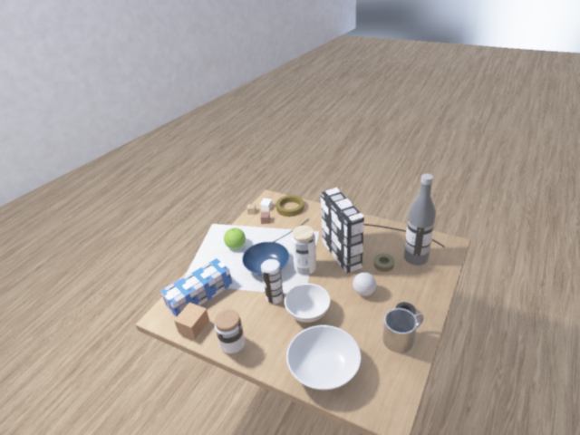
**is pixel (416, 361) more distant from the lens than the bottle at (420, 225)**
no

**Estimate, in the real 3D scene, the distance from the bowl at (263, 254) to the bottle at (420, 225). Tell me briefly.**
About 0.50m, straight-line.

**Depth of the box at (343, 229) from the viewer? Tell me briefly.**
Somewhere near 1.28m.

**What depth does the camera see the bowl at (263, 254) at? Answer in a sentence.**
The camera is 1.44m from the bowl at (263, 254).

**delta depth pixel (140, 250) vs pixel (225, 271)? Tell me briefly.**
Roughly 1.20m farther from the camera.

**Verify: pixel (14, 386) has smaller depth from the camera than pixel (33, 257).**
yes

